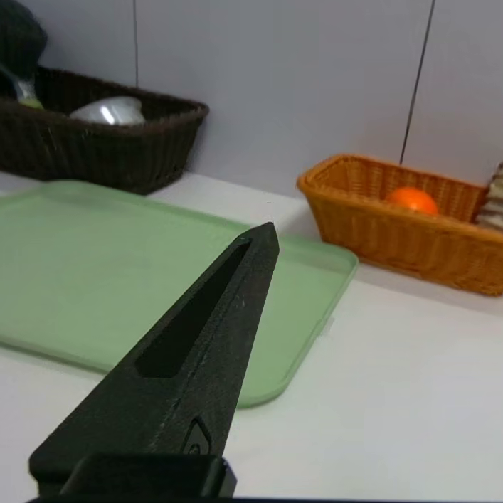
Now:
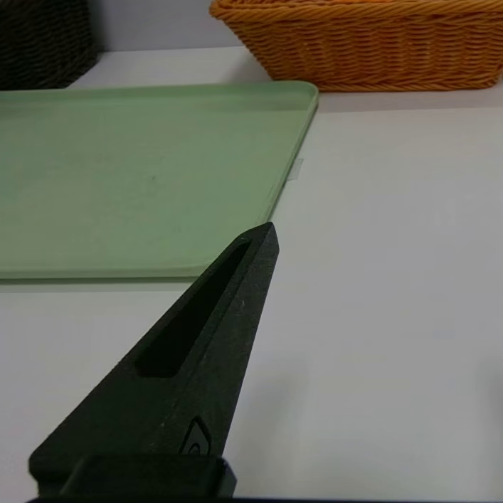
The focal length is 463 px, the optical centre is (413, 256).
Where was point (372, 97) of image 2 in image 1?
[400, 279]
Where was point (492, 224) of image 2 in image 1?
[479, 423]
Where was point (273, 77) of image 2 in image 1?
[323, 239]
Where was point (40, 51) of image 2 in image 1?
[146, 166]
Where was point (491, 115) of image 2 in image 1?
[493, 323]
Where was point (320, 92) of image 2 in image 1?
[359, 262]
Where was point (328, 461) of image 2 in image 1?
out of view
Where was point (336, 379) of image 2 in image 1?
out of view
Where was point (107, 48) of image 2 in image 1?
[192, 169]
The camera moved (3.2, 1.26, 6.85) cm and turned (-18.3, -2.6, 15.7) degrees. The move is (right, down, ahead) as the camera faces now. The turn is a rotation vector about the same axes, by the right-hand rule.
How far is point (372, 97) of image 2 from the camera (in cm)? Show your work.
Same point in image 1: (400, 279)
Lens distortion: small
Corrected for the turn = (400, 279) rotated by (18.3, 2.6, -15.7) degrees = (407, 130)
Shift in x = 407 - 372 = 35 px
Pixels from centre = 407 - 413 = -6 px
Depth = (focal length * move right - pixels from centre * move ahead) / shift = (463 * 3.2 - (-6) * 6.85) / 35 = (1481.6 - (-41.1)) / 35 = 1522.7 / 35 = 43.5 cm
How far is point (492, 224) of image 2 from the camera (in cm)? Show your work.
Same point in image 1: (479, 423)
Lens distortion: small
Corrected for the turn = (479, 423) rotated by (18.3, 2.6, -15.7) degrees = (518, 245)
Shift in x = 518 - 492 = 26 px
Pixels from centre = 518 - 413 = 105 px
Depth = (focal length * move right - pixels from centre * move ahead) / shift = (463 * 3.2 - 105 * 6.85) / 26 = (1481.6 - 719.25) / 26 = 762.35 / 26 = 29.3 cm
